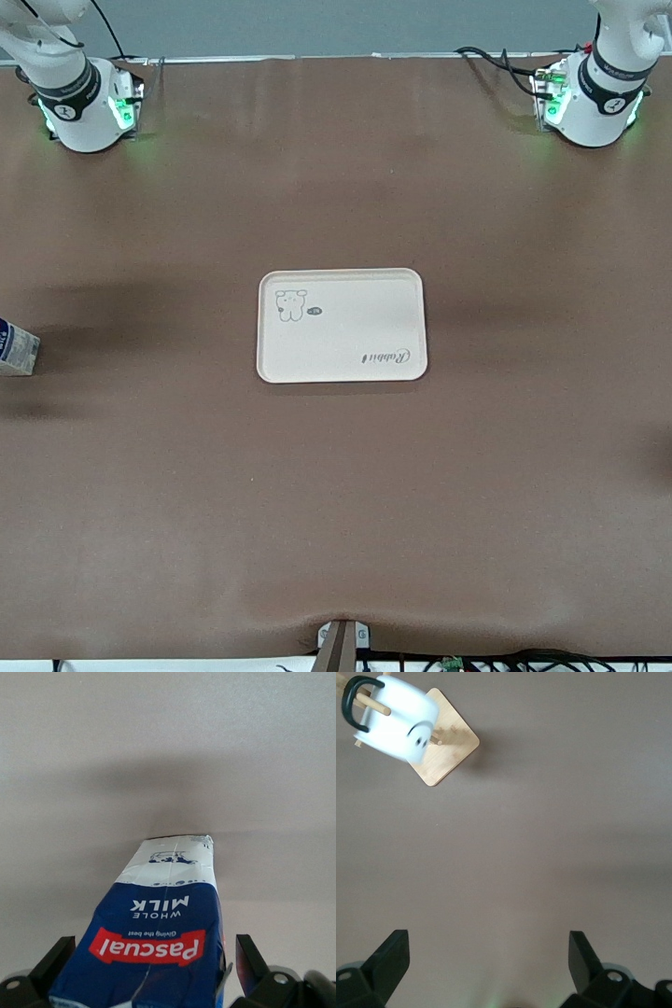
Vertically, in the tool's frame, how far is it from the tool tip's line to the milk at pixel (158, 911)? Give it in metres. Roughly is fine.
0.02 metres up
